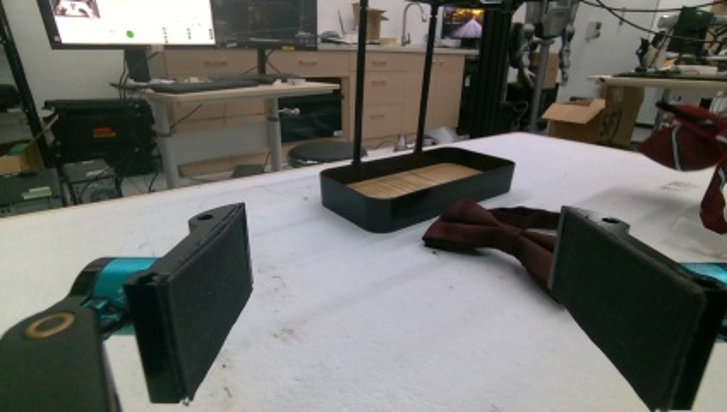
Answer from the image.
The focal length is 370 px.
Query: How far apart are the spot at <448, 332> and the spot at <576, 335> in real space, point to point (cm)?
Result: Roughly 6.8 centimetres.
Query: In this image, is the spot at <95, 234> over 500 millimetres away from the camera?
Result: No
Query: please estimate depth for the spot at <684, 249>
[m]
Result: 0.286 metres or so.
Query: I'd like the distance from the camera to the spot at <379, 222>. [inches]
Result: The camera is 11.8 inches from the spot at <379, 222>.
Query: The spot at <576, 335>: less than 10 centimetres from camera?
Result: No
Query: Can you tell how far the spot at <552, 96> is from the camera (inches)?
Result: About 141.1 inches from the camera.
